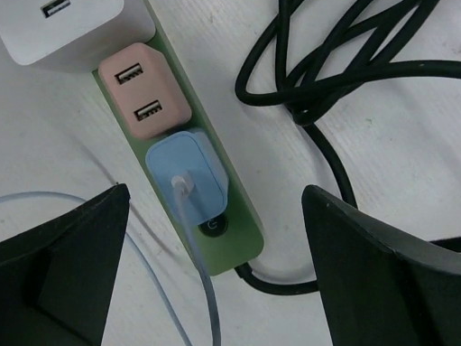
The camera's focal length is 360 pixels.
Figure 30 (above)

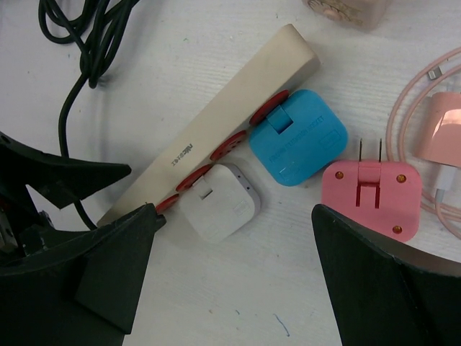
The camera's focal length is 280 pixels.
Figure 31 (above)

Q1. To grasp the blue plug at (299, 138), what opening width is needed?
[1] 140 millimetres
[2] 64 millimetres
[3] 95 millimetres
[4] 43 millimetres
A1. [2]

